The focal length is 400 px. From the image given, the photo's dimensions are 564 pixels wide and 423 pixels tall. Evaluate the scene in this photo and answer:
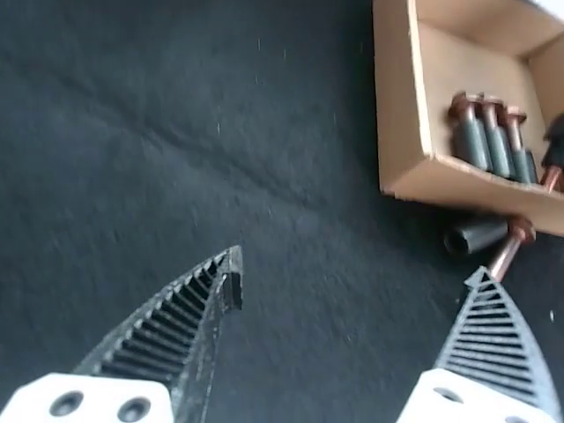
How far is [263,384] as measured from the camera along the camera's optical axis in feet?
0.526

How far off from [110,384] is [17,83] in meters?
0.153

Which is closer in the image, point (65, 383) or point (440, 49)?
point (65, 383)

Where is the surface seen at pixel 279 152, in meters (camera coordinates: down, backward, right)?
(-0.027, -0.204, 0.002)

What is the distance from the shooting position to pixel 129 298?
0.508 feet

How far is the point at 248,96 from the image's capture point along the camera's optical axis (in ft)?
0.683

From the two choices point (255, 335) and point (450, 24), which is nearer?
point (255, 335)

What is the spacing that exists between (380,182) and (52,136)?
15.9cm

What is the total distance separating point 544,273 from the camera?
23.5 centimetres

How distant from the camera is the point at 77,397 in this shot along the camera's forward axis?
0.072m

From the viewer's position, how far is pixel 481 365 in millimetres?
85

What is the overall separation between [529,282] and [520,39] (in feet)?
0.577

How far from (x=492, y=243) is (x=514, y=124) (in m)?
0.082

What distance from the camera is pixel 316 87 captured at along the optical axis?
0.757 ft

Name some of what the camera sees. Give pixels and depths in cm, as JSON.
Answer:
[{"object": "loose bolt", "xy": [509, 251], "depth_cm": 21.0}, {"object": "loose sleeve", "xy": [474, 237], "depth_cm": 20.2}]

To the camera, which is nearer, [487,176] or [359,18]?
[487,176]

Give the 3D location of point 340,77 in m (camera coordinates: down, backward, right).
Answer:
(-0.076, -0.241, 0.039)

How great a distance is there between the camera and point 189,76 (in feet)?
0.653
